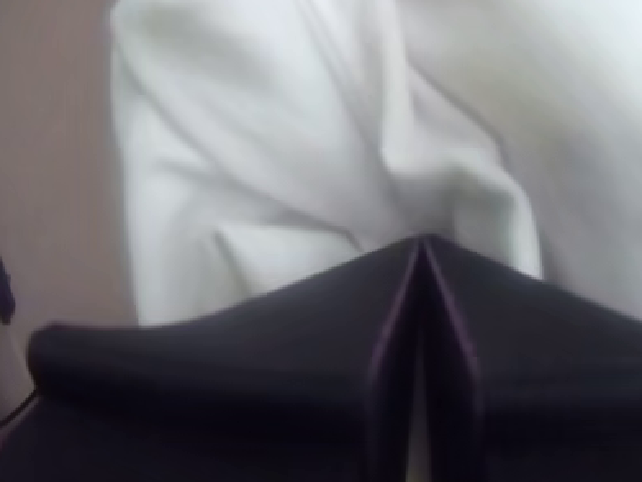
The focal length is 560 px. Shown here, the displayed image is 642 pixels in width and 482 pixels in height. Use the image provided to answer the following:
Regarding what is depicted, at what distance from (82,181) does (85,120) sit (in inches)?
1.22

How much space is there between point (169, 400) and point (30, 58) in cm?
32.1

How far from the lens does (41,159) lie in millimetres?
300

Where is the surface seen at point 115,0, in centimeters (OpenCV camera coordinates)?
(-9.4, -9.8, 22.0)

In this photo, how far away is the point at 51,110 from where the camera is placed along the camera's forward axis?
280 mm

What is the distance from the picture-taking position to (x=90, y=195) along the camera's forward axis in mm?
261

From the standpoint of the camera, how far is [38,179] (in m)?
0.31

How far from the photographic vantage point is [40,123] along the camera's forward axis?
0.29 m

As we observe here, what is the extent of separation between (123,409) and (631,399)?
0.134ft

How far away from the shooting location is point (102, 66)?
234mm

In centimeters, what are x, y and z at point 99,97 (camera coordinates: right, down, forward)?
(-10.4, -6.0, 24.0)

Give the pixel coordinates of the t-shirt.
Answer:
(570, 23)

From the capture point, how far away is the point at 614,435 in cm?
4.0

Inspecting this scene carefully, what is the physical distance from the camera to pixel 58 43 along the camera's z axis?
265mm
